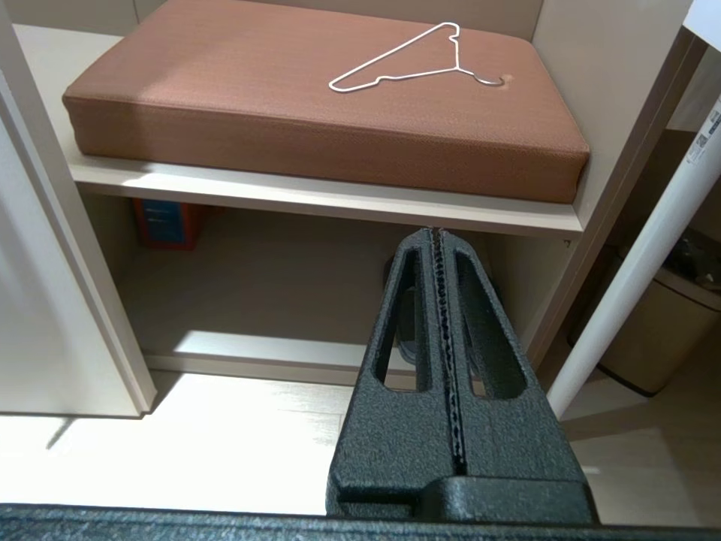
> Depth to the brown cushioned bench at 294,112, please. [cm]
61.3 cm.
> How far into the scene is point 671,371, counting from the camera? [cm]
86.8 cm.
> Does point 211,291 lie beyond 200 cm of the camera? Answer yes or no.
No.
